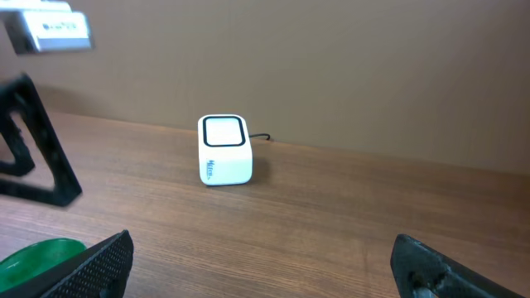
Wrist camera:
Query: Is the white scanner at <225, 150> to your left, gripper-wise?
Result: Yep.
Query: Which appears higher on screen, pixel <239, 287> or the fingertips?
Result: The fingertips.
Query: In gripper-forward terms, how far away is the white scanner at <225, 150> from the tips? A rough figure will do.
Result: Around 33 centimeters.
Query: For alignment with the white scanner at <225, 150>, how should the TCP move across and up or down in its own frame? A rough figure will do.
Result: 6 centimeters left; 12 centimeters down.
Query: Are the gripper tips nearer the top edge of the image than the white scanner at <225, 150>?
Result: Nope.
